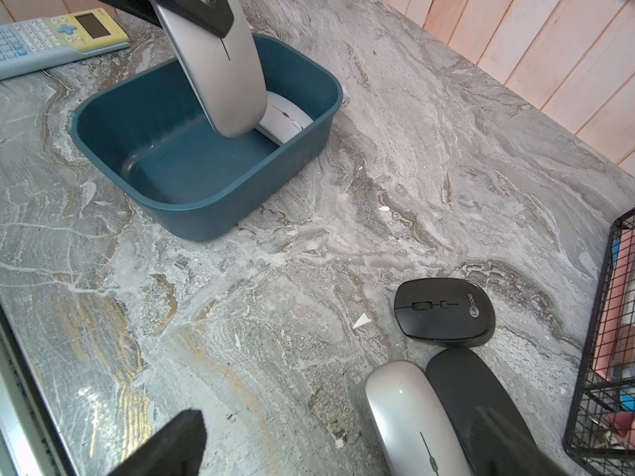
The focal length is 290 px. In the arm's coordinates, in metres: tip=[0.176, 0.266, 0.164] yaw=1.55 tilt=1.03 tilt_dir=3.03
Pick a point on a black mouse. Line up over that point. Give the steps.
Black mouse: at (444, 313)
Where the gripper would land: (313, 440)
Error right in the picture ≈ 0.110 m
Error up in the picture ≈ 0.092 m
Picture right, in the arm's axes = (cos(yaw), sin(yaw)) = (cos(1.55), sin(1.55)) = (0.021, 1.000)
Picture up, in the arm's axes = (-sin(yaw), cos(yaw)) = (-1.000, 0.021)
Move = error right × picture right + error up × picture up = 0.110 × (0.021, 1.000) + 0.092 × (-1.000, 0.021) = (-0.090, 0.112) m
Goal = tip + move = (0.176, 0.266) + (-0.090, 0.112) = (0.086, 0.378) m
Length of the move = √((-0.090)² + 0.112²) = 0.144 m
Lined up before moving (within 0.02 m)? 0.144 ≥ 0.02, so no
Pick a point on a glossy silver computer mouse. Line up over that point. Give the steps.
Glossy silver computer mouse: at (421, 447)
Where the gripper would land: (313, 440)
Error right in the picture ≈ 0.077 m
Error up in the picture ≈ -0.003 m
Picture right, in the arm's axes = (cos(yaw), sin(yaw)) = (cos(1.55), sin(1.55)) = (0.021, 1.000)
Picture up, in the arm's axes = (-sin(yaw), cos(yaw)) = (-1.000, 0.021)
Move = error right × picture right + error up × picture up = 0.077 × (0.021, 1.000) + (-0.003) × (-1.000, 0.021) = (0.005, 0.077) m
Goal = tip + move = (0.176, 0.266) + (0.005, 0.077) = (0.181, 0.343) m
Length of the move = √(0.005² + 0.077²) = 0.077 m
Lined up before moving (within 0.02 m)? 0.077 ≥ 0.02, so no
